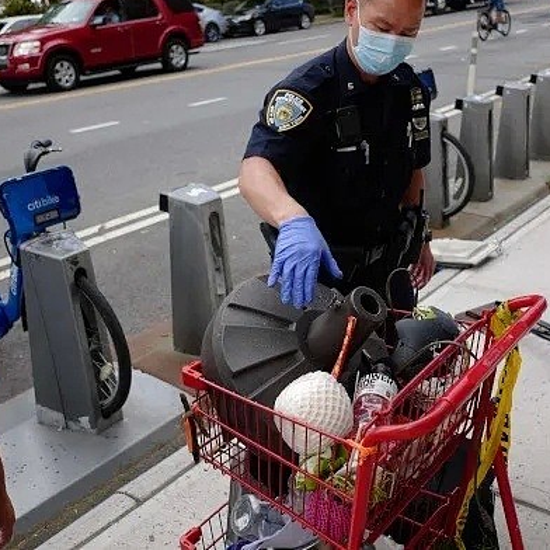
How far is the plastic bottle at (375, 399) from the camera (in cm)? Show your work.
Opposite edges: (354, 425), (396, 384)
Actual size ≈ 12.9 cm
Size in the image = √((396 - 354)² + (425 - 384)²) = 59 px
Focal length ≈ 800 px
Distance from the camera = focal length × actual size / size in the image = 800 × 12.9 / 59 = 174.9 cm
